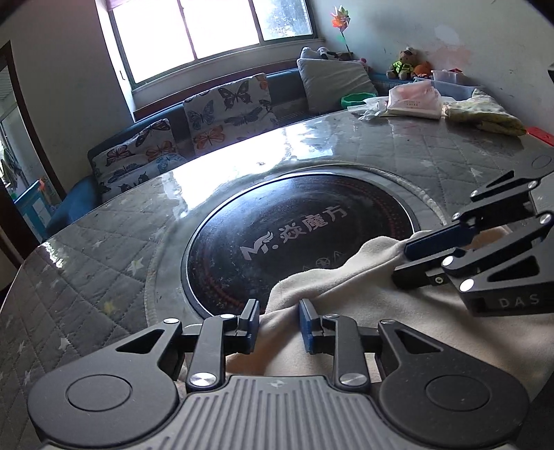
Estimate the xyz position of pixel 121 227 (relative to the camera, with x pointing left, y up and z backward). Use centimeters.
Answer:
(25.0, 2.6, -35.5)

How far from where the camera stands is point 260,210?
29.7cm

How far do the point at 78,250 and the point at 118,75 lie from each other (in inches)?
71.37

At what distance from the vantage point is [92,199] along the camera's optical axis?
50.10 inches

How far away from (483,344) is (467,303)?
48 mm

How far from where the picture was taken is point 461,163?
11.16 inches

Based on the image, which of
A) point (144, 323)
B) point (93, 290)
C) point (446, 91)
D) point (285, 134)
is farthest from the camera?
point (446, 91)

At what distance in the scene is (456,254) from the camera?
121 mm

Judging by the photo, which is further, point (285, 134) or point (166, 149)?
point (166, 149)

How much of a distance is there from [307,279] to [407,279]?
0.231 ft

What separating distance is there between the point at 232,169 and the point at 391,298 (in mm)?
334

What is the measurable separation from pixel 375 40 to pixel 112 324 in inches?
100.61

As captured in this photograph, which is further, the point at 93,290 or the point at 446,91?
the point at 446,91

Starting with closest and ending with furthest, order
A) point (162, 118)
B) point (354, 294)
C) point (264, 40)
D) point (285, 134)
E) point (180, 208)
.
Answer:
point (354, 294), point (180, 208), point (285, 134), point (162, 118), point (264, 40)

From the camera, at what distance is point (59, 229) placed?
0.933 m

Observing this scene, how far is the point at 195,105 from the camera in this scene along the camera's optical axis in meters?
1.492

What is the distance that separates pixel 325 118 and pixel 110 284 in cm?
52.9

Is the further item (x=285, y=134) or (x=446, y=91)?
(x=446, y=91)

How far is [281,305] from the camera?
0.537ft

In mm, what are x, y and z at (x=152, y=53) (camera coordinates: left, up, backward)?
(1235, 1859, -1768)

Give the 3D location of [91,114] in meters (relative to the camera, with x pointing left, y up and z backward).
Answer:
(1.366, 0.943, -1.324)

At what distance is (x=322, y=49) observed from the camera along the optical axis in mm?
1685

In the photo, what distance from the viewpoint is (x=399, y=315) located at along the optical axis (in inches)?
5.65
